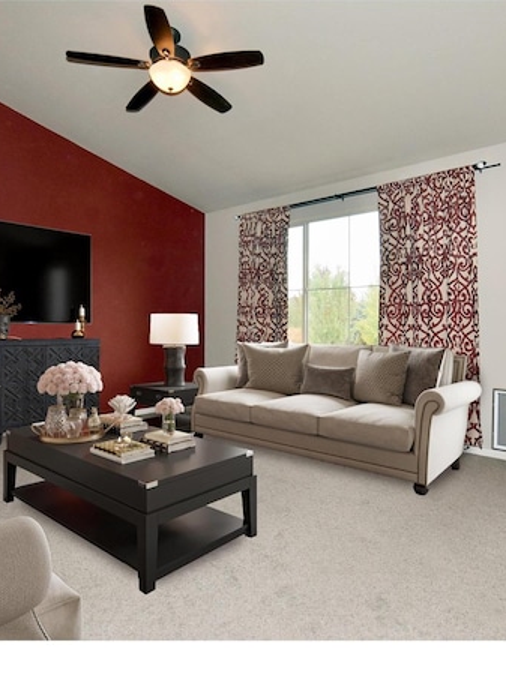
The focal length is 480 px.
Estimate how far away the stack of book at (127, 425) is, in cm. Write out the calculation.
Endpoints: (102, 423), (148, 425)
Real span: about 26.2 cm
Span in pixels = sqrt((148 - 102)^2 + (425 - 423)^2) = 46 px
Distance from the camera = focal length * real span / span in pixels = 480 * 26.2 / 46 = 273.4 cm
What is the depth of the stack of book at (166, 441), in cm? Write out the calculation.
Endpoints: (142, 439), (196, 441)
Real span: about 28.7 cm
Span in pixels = sqrt((196 - 142)^2 + (441 - 439)^2) = 54 px
Distance from the camera = focal length * real span / span in pixels = 480 * 28.7 / 54 = 255.1 cm
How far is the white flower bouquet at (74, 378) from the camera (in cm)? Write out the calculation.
Endpoints: (37, 382), (101, 377)
Real span: about 36.4 cm
Span in pixels = sqrt((101 - 37)^2 + (382 - 377)^2) = 64 px
Distance from the camera = focal length * real span / span in pixels = 480 * 36.4 / 64 = 273.0 cm
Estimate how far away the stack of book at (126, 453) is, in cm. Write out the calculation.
Endpoints: (90, 452), (154, 450)
Real span: about 31.9 cm
Span in pixels = sqrt((154 - 90)^2 + (452 - 450)^2) = 64 px
Distance from the camera = focal length * real span / span in pixels = 480 * 31.9 / 64 = 239.2 cm
